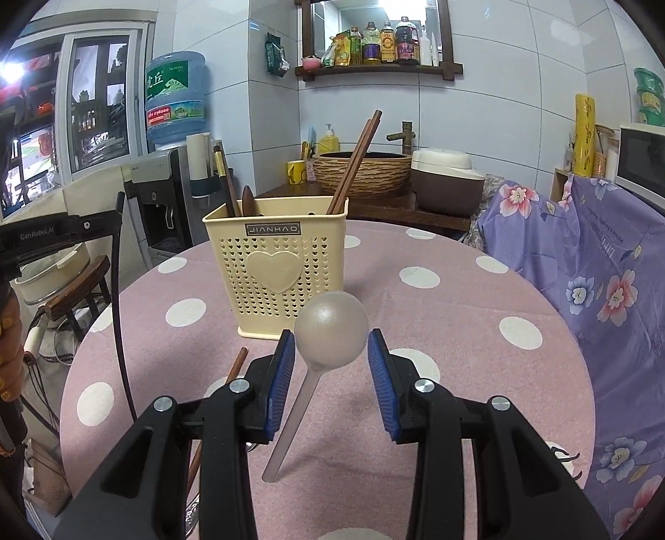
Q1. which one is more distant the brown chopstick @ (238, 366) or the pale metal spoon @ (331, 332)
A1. The brown chopstick.

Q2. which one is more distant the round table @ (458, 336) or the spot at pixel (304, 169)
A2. The spot at pixel (304, 169).

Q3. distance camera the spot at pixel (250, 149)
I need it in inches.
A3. 35.4in.

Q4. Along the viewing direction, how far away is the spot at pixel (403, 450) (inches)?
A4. 6.9in.

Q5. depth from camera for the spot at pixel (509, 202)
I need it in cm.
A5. 62.5cm.

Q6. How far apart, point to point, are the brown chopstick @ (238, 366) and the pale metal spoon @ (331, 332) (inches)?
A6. 7.5in.

